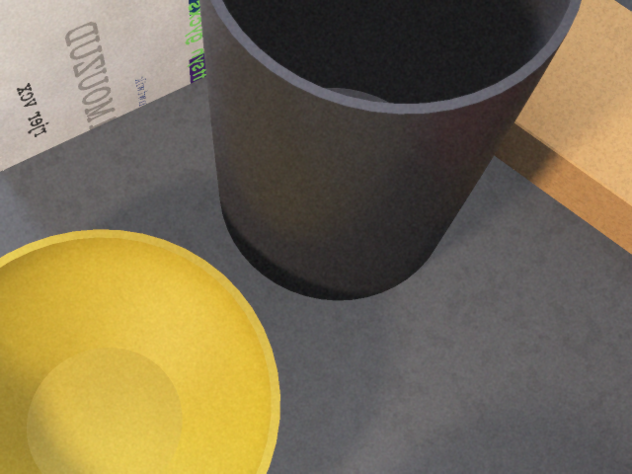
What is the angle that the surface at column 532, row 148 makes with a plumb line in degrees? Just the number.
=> 0
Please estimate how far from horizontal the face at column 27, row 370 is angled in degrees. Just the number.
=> 34
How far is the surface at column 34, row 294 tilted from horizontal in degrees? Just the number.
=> 45
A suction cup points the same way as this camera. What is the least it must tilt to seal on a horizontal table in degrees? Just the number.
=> 22
